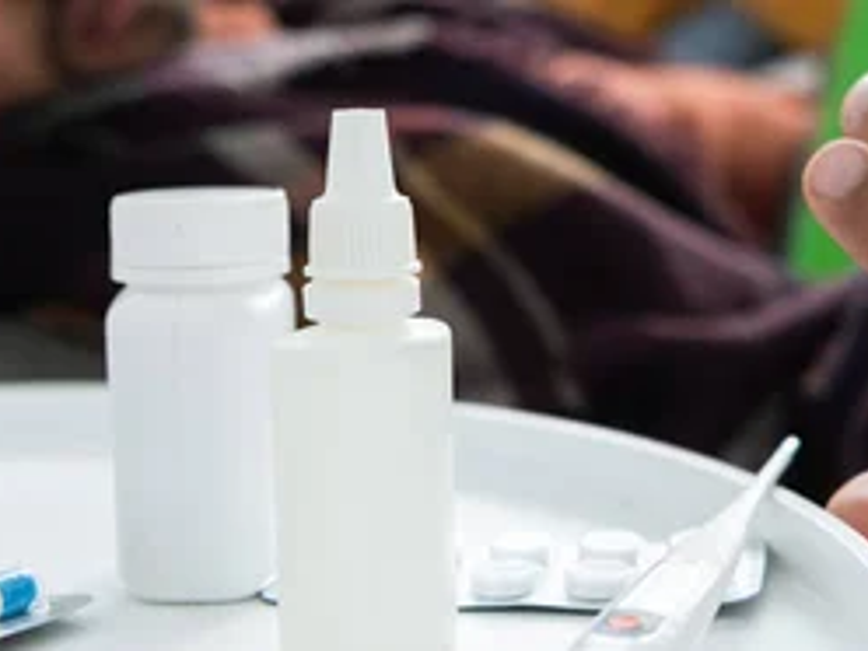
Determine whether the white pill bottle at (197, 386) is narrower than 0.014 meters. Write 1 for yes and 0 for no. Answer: 0
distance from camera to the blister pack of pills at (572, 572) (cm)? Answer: About 47.2 centimeters
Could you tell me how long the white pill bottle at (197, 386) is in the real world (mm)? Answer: About 77 millimeters
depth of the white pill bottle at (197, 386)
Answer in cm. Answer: About 47.0 centimeters
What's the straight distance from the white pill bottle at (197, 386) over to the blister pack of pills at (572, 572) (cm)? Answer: About 7.8 centimeters
